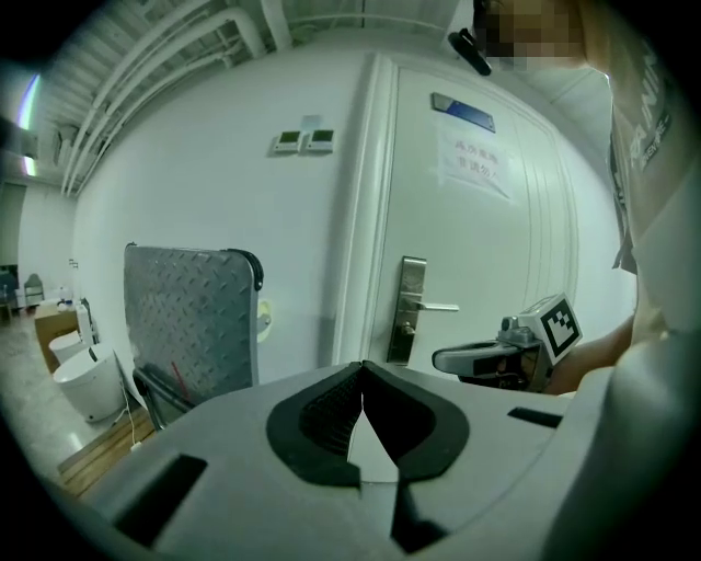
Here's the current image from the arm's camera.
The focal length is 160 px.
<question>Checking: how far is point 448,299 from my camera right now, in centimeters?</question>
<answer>46.7 centimeters</answer>
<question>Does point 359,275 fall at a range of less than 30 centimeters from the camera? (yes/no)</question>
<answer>no</answer>
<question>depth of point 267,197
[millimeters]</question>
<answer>448 millimeters</answer>
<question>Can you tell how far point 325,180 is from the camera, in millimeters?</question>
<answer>443 millimeters</answer>
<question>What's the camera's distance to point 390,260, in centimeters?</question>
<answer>46.3 centimeters</answer>
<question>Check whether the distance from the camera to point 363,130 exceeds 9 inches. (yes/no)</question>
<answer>yes</answer>
